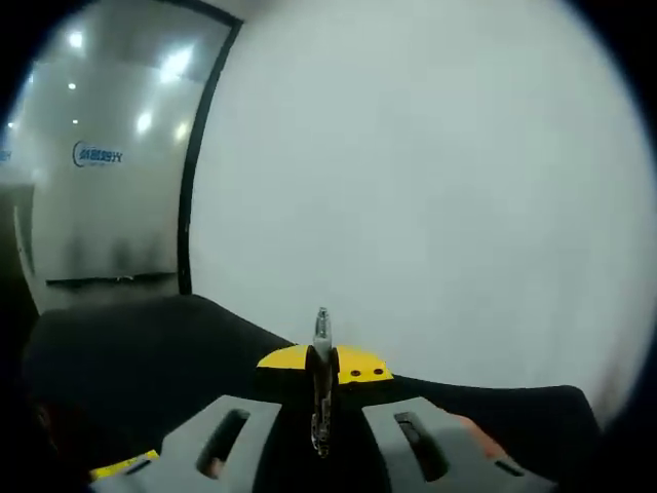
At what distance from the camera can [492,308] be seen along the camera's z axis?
0.249 metres

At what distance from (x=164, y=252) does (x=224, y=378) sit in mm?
657

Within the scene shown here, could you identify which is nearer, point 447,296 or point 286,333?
point 447,296

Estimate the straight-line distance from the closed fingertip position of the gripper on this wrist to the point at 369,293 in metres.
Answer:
0.243

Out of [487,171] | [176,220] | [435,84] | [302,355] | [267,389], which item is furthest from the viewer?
[176,220]

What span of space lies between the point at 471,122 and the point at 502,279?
0.252 metres

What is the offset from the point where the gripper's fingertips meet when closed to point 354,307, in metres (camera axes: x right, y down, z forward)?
(0.039, 0.056, 0.249)

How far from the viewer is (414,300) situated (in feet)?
1.050

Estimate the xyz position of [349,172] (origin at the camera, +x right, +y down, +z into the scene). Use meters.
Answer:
(0.041, -0.133, 0.376)

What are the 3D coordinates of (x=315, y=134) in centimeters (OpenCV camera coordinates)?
(-2.3, -23.4, 41.3)

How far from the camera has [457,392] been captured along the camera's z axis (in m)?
0.246

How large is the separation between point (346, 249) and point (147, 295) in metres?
0.805

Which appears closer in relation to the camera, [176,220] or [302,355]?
[302,355]

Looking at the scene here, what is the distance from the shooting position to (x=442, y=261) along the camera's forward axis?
0.295m

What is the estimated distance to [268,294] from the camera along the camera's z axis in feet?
1.627

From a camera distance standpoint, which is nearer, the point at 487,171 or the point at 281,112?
the point at 487,171

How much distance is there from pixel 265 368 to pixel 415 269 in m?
0.290

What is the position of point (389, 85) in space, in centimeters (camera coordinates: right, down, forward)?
(12.1, -30.6, 32.1)

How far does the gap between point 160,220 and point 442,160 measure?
3.013ft

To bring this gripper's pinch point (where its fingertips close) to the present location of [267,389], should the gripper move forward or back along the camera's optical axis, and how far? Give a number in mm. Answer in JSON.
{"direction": "back", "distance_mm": 64}

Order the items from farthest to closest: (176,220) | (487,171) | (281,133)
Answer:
1. (176,220)
2. (281,133)
3. (487,171)

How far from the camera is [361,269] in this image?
368mm

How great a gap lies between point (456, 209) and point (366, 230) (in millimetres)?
153

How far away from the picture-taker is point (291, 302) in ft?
1.502

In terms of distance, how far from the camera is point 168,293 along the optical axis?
0.708 metres

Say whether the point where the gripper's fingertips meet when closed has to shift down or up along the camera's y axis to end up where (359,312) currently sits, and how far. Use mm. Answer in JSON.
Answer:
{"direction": "down", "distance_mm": 65}

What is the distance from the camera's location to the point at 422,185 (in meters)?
0.308
